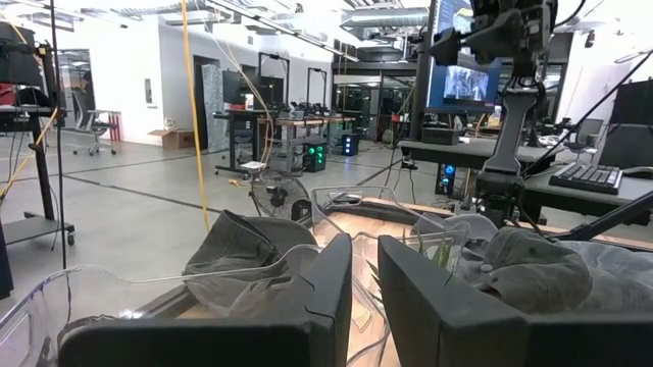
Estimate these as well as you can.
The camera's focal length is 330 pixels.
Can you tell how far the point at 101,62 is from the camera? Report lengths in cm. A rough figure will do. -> 604cm
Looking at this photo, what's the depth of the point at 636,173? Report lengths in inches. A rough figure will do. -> 49in
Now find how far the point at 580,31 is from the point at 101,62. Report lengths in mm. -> 8077mm
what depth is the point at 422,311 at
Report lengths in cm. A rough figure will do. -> 6cm
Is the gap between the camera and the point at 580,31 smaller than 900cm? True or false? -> true
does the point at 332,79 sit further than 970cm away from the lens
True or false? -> false
